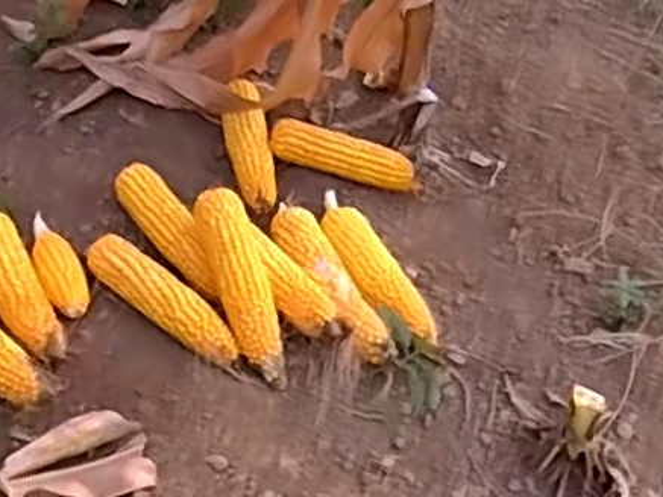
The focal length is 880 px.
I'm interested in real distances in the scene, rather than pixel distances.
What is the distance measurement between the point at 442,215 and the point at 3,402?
0.623m

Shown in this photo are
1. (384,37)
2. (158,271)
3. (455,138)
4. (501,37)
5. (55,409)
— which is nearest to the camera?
(55,409)

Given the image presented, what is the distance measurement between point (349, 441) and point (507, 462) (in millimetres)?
171

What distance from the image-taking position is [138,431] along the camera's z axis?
0.893 m

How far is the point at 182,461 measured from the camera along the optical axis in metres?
0.872

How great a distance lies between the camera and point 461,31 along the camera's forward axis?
5.038 ft

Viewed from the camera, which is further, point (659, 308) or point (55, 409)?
point (659, 308)

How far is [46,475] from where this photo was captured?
2.760 feet

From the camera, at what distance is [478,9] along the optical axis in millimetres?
1644

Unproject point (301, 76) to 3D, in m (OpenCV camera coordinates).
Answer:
(-0.039, -0.224, 1.143)

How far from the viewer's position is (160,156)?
122.5 cm

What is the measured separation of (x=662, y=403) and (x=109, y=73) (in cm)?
88.4

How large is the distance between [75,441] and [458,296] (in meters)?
0.502

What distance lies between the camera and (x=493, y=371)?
1.020 metres

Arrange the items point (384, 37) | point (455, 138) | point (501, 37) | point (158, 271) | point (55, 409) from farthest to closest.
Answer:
1. point (501, 37)
2. point (455, 138)
3. point (384, 37)
4. point (158, 271)
5. point (55, 409)

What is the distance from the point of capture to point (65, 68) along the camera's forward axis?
4.386ft

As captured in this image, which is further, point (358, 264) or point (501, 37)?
point (501, 37)

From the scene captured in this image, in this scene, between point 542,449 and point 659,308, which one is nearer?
point 542,449

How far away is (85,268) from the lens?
1038 mm

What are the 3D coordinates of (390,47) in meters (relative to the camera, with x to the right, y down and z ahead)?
(0.077, -0.262, 1.141)

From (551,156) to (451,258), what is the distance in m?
0.257

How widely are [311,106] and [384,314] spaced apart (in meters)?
0.422

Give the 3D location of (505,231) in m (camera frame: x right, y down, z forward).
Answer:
(0.242, -0.024, 1.213)
